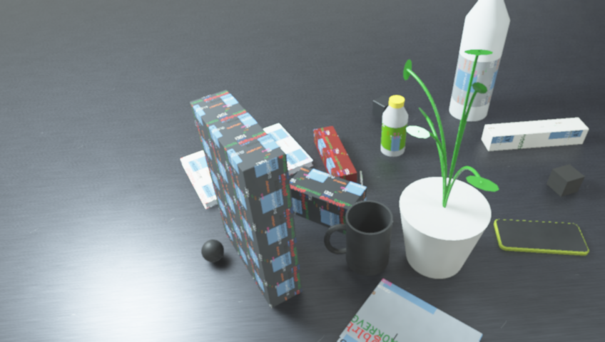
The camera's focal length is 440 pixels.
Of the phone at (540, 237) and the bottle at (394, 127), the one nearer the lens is the phone.
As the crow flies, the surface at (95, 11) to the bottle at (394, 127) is 148cm.
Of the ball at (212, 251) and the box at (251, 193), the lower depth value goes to the box.
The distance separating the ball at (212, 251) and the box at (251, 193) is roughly 26cm.
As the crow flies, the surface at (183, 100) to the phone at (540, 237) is 92cm.
